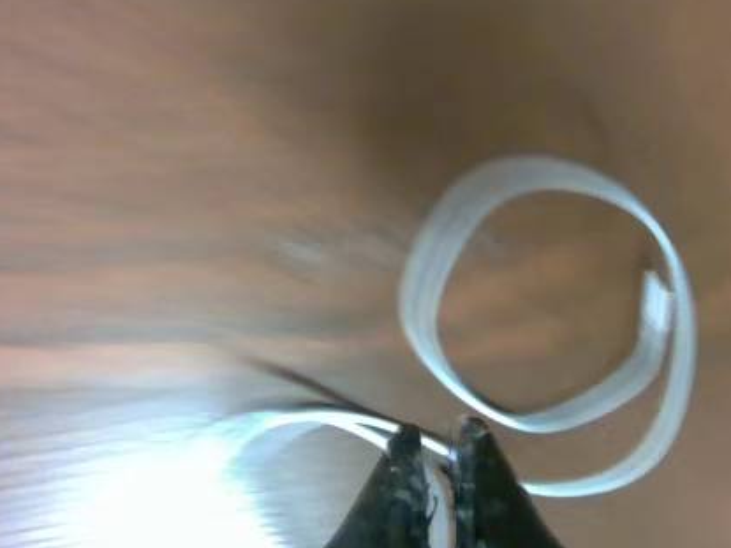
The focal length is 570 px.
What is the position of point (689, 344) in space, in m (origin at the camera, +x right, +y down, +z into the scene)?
(0.136, 0.030, 0.225)

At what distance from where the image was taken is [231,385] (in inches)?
8.00

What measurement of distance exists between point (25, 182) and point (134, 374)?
0.07m

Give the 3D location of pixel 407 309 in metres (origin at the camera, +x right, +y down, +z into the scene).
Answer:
(0.016, 0.013, 0.209)

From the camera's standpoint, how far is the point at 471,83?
7.98 inches

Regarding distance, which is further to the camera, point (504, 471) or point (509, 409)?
point (509, 409)

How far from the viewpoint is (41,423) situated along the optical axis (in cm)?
19.7

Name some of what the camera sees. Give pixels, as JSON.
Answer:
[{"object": "white cable", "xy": [548, 314]}]

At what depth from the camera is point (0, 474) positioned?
19.7cm

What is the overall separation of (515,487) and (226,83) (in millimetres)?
163

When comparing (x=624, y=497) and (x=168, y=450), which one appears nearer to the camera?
(x=168, y=450)

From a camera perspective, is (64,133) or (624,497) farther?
(624,497)

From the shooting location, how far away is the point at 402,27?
7.80 inches

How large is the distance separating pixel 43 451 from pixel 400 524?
0.564ft

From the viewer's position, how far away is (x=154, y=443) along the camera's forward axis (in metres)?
0.20

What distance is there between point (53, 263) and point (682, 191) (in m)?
0.23

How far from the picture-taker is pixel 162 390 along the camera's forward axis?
0.20 metres

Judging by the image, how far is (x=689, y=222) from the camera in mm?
219
